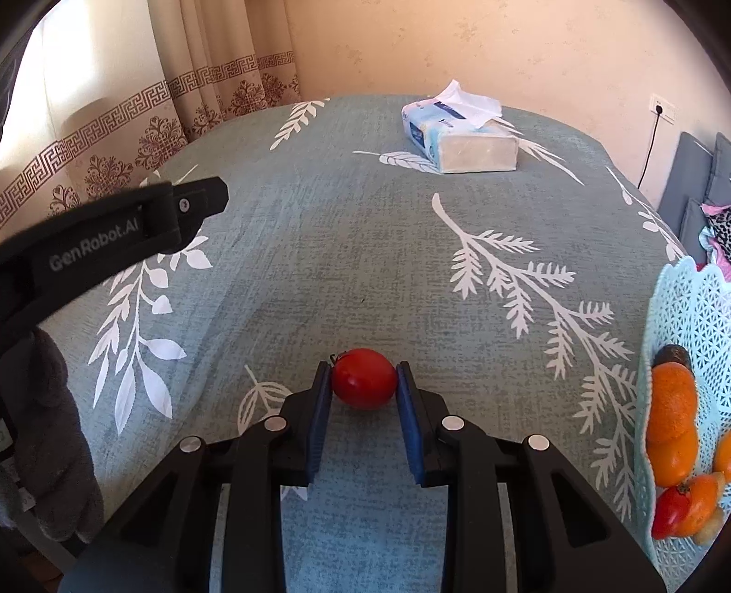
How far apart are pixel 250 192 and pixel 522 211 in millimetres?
266

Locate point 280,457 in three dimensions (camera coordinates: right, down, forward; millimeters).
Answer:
(-23, 43, 65)

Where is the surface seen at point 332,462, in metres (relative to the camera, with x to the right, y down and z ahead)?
(-0.015, 0.076, 0.113)

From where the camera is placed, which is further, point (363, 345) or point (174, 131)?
point (174, 131)

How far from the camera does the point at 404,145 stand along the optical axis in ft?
1.012

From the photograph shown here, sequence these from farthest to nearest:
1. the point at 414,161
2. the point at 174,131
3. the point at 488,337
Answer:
1. the point at 174,131
2. the point at 414,161
3. the point at 488,337

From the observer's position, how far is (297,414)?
82 mm

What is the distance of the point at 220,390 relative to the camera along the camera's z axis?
0.139 m

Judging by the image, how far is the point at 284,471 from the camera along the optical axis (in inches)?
2.43

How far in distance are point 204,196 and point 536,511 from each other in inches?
6.54

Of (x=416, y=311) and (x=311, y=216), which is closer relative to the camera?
(x=416, y=311)

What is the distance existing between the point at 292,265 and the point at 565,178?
0.310 meters

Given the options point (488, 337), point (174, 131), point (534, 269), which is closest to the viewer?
point (488, 337)

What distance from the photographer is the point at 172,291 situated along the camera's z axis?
0.192 meters

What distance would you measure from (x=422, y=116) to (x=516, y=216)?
6.16 inches

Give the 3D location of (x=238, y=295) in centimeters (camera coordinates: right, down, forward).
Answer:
(-8.7, -0.1, 18.2)

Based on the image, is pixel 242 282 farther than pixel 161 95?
No

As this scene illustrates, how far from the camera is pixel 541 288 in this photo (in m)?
0.162

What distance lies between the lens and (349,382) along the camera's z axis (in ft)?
0.362

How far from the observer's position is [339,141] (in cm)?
32.8

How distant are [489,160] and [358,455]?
0.915 ft

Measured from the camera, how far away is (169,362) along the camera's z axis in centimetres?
15.2

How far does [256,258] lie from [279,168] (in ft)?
0.496
